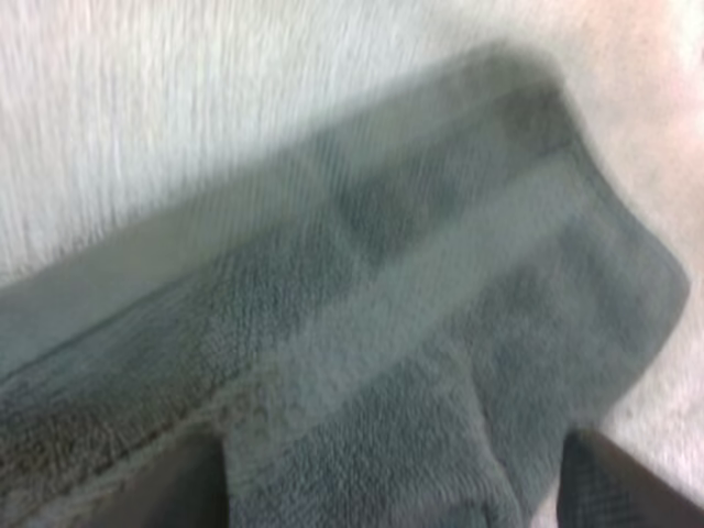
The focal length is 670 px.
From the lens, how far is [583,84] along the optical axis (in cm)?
30.8

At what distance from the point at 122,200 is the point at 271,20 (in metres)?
0.079

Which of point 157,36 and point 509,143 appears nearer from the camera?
point 157,36

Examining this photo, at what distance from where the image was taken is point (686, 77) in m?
0.369

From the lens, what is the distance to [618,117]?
0.320 metres

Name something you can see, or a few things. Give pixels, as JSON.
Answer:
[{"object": "flat towel", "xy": [418, 308]}]

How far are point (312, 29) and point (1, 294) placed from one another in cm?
14.5

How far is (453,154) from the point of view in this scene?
0.802ft

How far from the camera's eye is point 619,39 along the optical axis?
0.337m

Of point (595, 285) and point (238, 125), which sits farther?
point (595, 285)

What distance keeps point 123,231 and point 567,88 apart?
0.693 ft

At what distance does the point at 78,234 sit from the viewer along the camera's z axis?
0.166m

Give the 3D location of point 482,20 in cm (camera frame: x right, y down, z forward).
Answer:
(4.7, -10.4, 27.5)

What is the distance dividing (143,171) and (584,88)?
8.38 inches

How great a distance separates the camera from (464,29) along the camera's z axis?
0.268 metres

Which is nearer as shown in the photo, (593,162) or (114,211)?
(114,211)

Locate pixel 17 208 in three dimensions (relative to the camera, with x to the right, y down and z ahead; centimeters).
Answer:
(-8.2, -1.6, 15.9)

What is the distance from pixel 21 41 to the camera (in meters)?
0.166
